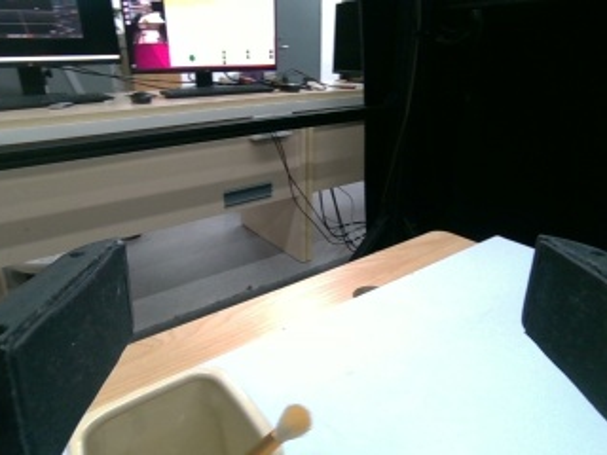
The point at (137, 120) vs the wooden stick: is the first one farther from the camera? True or false? It may not be in the frame, in which case answer "none". True
